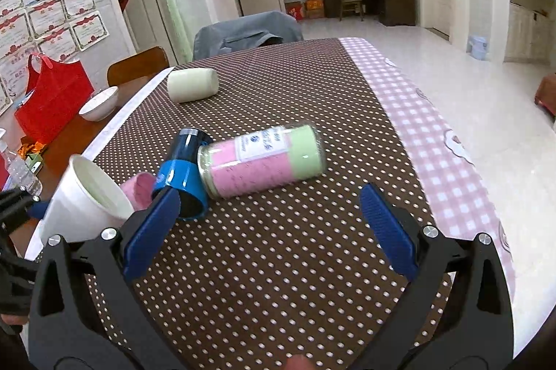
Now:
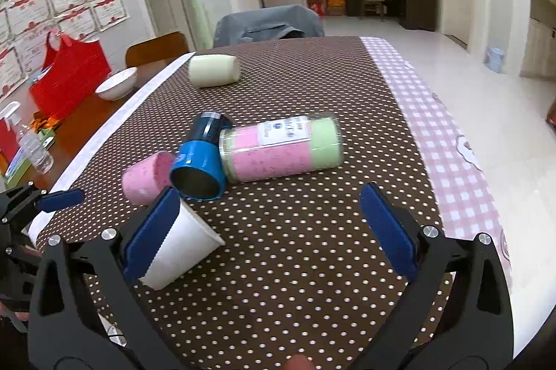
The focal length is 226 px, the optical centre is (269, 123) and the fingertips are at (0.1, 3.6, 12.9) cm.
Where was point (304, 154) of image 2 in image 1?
[284, 166]
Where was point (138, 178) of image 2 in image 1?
[122, 200]
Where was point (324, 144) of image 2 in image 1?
[304, 153]
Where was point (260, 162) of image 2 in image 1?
[240, 177]
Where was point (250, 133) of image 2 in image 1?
[228, 148]
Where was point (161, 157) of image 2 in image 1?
[142, 178]
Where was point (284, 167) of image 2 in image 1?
[264, 181]
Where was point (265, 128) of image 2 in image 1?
[242, 142]
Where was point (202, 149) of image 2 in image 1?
[181, 168]
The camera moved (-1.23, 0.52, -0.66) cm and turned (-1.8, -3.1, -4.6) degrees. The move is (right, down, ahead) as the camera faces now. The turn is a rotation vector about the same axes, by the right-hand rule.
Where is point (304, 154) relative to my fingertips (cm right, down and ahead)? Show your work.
In image 1: (284, 166)
Lens distortion: small
With the camera's turn undone = (284, 166) rotated by (1.8, 3.1, 4.6) degrees = (293, 160)
Disparity in x = 293 − 304 = -11 px
Pixels from centre = 293 − 269 = 24 px
Depth = (focal length × move right − pixels from centre × move ahead) ÷ disparity = (226 × (-1.23) − 24 × (-0.66)) ÷ (-11) = (-277.98 − (-15.84)) ÷ (-11) = -262.14 ÷ (-11) = 23.8 cm
Right of the camera = (x − centre x) × depth ÷ focal length = (304 − 269) × 23.8 ÷ 226 = 3.7 cm
Down from the camera = (y − centre y) × depth ÷ focal length = (154 − 123) × 23.8 ÷ 226 = 3.3 cm
Offset = (right, down, depth) − fingertips = (3.7, 3.3, 23.8) − (0.1, 3.6, 12.9) = (3.6, -0.3, 10.9) cm
Between the fingers? no
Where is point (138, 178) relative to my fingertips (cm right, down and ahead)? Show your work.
In image 1: (122, 200)
Lens distortion: too large to triangulate
Estimated depth ≈ 22.6 cm
Right of the camera ≈ -15.3 cm
Down from the camera ≈ 6.4 cm
Offset = (right, down, depth) − fingertips = (-15.3, 6.4, 22.6) − (0.1, 3.6, 12.9) = (-15.4, 2.8, 9.7) cm
Between the fingers? no
